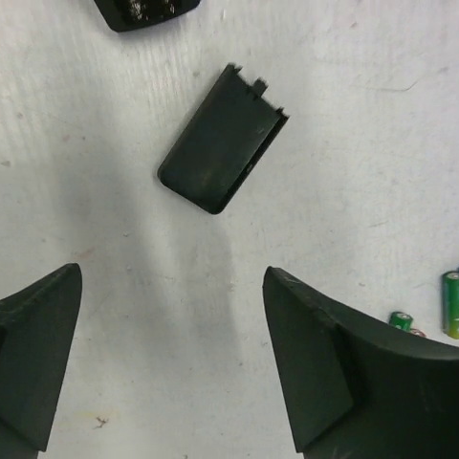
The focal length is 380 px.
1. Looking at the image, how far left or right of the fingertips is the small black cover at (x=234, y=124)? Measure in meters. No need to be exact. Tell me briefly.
0.03 m right, approximately.
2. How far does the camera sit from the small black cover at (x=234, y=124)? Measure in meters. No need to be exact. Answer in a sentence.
I'd say 0.17 m.
